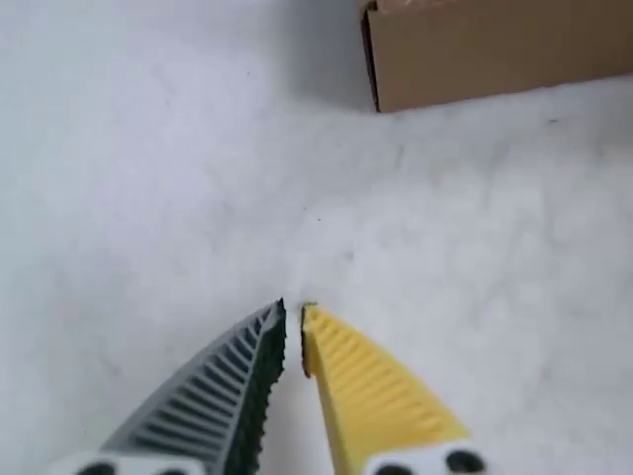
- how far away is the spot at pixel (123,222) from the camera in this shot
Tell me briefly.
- The spot at pixel (123,222) sits about 18.7 centimetres away.
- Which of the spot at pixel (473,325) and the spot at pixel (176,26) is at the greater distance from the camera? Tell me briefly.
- That's the spot at pixel (176,26).
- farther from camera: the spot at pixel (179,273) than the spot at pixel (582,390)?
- Yep
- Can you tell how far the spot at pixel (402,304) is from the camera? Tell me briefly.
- 15.1 centimetres.
